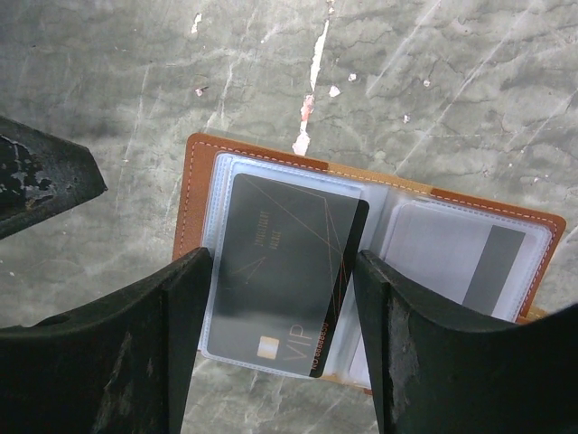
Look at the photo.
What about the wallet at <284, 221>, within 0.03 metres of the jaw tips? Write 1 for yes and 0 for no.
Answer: 1
